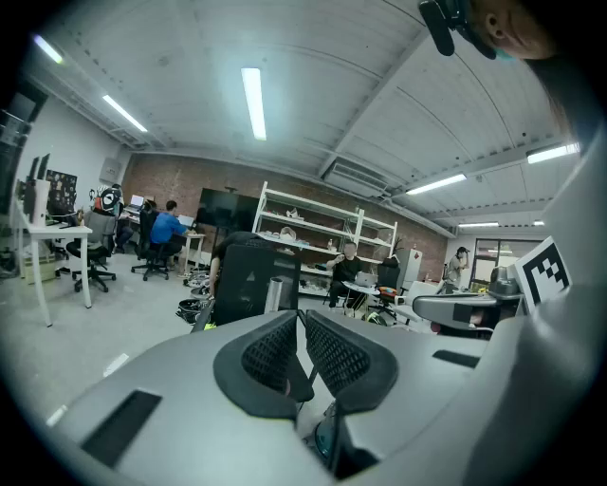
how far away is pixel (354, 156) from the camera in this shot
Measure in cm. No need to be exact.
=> 262
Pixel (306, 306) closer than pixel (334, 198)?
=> yes
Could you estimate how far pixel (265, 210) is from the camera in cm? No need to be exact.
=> 316
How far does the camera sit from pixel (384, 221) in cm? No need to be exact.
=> 394
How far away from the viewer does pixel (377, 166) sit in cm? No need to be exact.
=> 272
